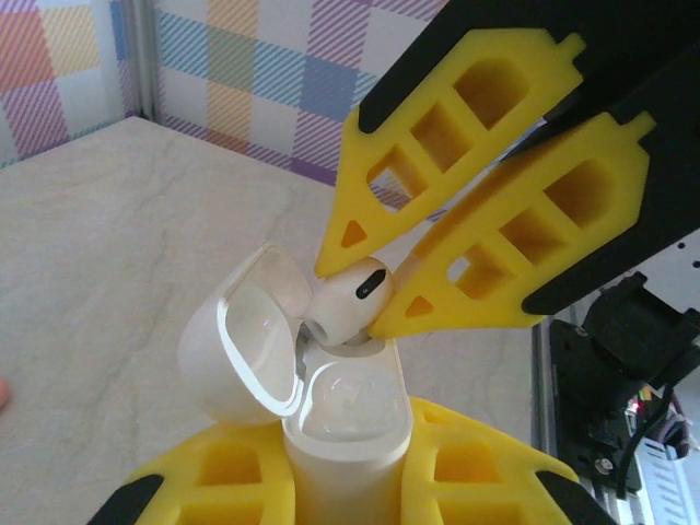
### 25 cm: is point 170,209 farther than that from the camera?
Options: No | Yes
Yes

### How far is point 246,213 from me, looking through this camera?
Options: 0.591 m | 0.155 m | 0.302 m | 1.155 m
0.591 m

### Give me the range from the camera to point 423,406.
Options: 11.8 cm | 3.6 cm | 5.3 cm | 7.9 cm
7.9 cm

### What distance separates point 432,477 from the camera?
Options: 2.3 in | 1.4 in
2.3 in

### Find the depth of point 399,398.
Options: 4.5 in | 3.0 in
3.0 in

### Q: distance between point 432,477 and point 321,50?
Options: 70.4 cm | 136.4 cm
70.4 cm

